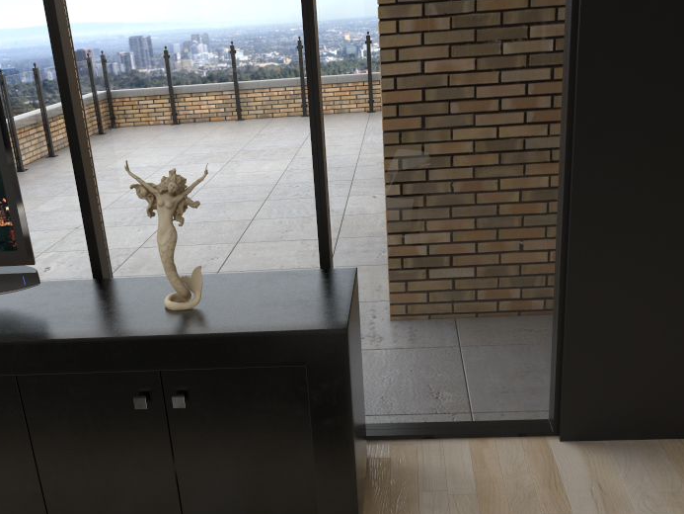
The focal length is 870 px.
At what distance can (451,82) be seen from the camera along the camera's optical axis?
306 cm

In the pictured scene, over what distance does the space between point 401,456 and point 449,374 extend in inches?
14.5

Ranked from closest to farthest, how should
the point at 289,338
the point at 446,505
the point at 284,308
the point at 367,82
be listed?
1. the point at 289,338
2. the point at 284,308
3. the point at 446,505
4. the point at 367,82

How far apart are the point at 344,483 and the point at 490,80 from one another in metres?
1.43

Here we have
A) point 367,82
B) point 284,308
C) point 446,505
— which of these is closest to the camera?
point 284,308

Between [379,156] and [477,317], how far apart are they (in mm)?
697

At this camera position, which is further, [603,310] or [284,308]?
[603,310]

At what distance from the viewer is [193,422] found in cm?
268

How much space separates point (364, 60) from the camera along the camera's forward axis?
3.06 meters

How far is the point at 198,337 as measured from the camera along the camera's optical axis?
251 cm

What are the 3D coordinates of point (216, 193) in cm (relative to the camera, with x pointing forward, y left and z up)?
(321, 45, 23)

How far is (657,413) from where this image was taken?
10.6ft

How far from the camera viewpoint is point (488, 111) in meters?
3.08

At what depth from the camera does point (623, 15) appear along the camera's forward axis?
288 cm

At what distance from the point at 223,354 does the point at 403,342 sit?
0.99 metres

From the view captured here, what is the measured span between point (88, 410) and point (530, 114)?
1.77 metres

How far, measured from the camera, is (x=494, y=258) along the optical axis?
3.21m

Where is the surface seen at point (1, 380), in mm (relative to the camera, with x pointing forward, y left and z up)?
(2686, 1070, -382)

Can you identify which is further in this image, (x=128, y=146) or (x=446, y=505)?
(x=128, y=146)

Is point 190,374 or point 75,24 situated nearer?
point 190,374

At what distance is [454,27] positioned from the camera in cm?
302

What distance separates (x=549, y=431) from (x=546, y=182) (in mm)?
948

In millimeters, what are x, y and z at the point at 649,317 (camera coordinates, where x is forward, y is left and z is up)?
(3131, -1095, -218)
